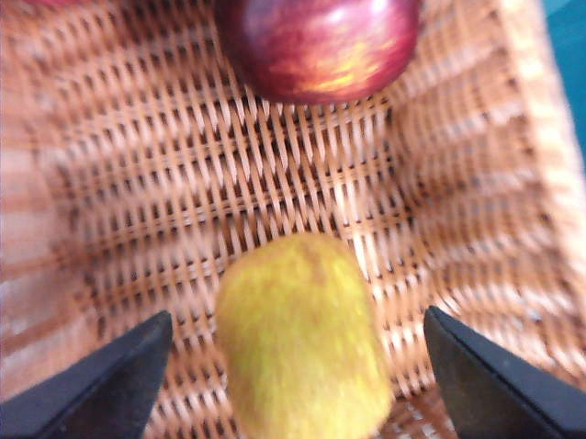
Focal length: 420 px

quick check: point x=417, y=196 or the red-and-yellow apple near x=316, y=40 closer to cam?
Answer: Between point x=417, y=196 and the red-and-yellow apple near x=316, y=40, the one more in the foreground is the red-and-yellow apple near x=316, y=40.
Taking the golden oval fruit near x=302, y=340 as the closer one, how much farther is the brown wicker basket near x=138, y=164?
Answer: The difference in camera distance, the brown wicker basket near x=138, y=164 minus the golden oval fruit near x=302, y=340, is 4.7 cm.
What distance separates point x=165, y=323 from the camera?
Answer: Measured from the camera, point x=165, y=323 is 11.8 cm away.
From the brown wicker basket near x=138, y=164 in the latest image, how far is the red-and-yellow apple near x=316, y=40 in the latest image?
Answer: The 3D distance between the brown wicker basket near x=138, y=164 in the latest image and the red-and-yellow apple near x=316, y=40 in the latest image comes to 8.6 cm.
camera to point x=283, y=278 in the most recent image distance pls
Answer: Point x=283, y=278 in the most recent image is at a depth of 12.0 cm.
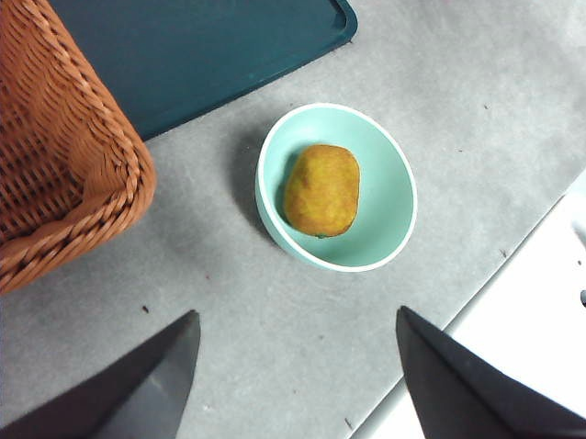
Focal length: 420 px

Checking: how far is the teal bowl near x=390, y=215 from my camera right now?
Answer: The estimated depth of the teal bowl near x=390, y=215 from the camera is 31.2 cm.
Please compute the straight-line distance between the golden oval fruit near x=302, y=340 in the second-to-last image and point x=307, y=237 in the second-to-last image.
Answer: Going straight from the golden oval fruit near x=302, y=340 in the second-to-last image to point x=307, y=237 in the second-to-last image covers 3.3 cm.
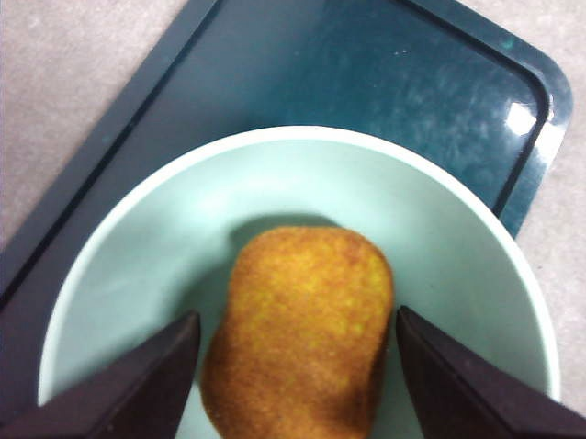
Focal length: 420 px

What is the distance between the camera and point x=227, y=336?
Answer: From the viewpoint of this photo, point x=227, y=336 is 11.9 cm away.
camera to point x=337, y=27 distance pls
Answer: Seen from the camera, point x=337, y=27 lies at a depth of 18.1 cm.
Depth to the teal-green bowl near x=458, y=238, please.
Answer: The camera is separated from the teal-green bowl near x=458, y=238 by 11.9 cm.
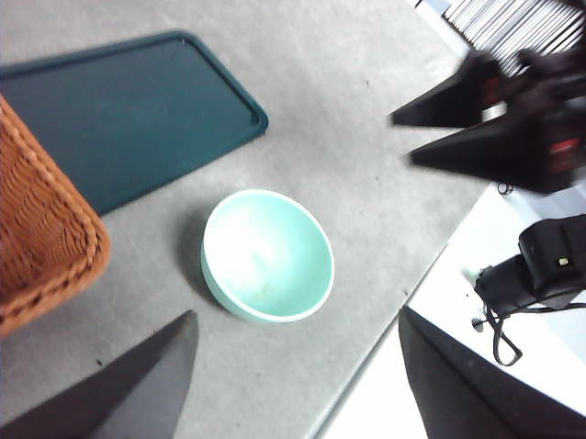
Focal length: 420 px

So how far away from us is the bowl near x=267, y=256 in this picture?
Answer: The estimated depth of the bowl near x=267, y=256 from the camera is 41.2 cm.
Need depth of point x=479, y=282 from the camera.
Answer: The scene depth at point x=479, y=282 is 54.2 cm.
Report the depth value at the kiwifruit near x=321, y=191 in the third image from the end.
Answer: Seen from the camera, the kiwifruit near x=321, y=191 in the third image from the end lies at a depth of 28.5 cm.
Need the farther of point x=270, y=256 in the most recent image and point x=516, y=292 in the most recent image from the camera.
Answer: Of the pair point x=270, y=256 in the most recent image and point x=516, y=292 in the most recent image, the one farther out is point x=516, y=292 in the most recent image.
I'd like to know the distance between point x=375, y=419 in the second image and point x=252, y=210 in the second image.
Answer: Taking depth into account, point x=375, y=419 in the second image and point x=252, y=210 in the second image are 17.7 cm apart.
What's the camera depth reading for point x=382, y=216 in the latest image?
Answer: Point x=382, y=216 in the latest image has a depth from the camera of 52.6 cm.
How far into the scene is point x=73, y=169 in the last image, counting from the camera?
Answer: The image puts point x=73, y=169 in the last image at a depth of 35.8 cm.
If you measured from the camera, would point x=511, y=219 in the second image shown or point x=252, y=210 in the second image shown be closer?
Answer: In the depth comparison of point x=511, y=219 in the second image shown and point x=252, y=210 in the second image shown, the closer one is point x=252, y=210 in the second image shown.
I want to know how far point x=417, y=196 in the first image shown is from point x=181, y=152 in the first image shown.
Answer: Measured in 3D, the distance from point x=417, y=196 in the first image shown to point x=181, y=152 in the first image shown is 9.5 cm.
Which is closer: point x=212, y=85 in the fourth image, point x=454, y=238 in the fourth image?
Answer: In the comparison between point x=212, y=85 in the fourth image and point x=454, y=238 in the fourth image, the closer to the camera is point x=212, y=85 in the fourth image.
